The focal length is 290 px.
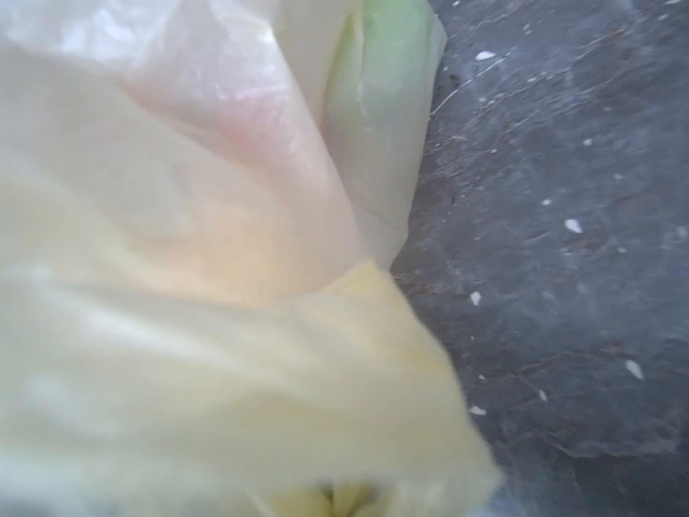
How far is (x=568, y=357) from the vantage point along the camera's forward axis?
0.123 meters

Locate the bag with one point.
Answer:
(144, 291)

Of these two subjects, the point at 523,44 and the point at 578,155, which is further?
the point at 523,44

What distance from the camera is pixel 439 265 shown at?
155mm

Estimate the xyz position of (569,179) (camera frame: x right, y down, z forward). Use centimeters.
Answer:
(10.5, -3.4, 13.7)

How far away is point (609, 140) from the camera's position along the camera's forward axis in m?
0.133

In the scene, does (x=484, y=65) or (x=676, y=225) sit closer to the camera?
(x=676, y=225)

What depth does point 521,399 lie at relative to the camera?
0.127 m

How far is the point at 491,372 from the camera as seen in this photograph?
13.4 centimetres

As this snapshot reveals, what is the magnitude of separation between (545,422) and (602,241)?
0.249 feet

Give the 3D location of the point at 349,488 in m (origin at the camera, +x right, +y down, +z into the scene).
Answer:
(0.001, 0.046, 0.062)

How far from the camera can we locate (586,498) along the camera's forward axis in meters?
0.111

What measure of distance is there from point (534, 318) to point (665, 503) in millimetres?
66

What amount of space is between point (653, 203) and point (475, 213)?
67 mm

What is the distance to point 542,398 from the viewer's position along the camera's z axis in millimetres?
124

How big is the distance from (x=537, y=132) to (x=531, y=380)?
11.2cm

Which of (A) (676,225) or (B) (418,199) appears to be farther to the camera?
(B) (418,199)

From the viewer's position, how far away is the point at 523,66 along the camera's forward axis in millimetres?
159
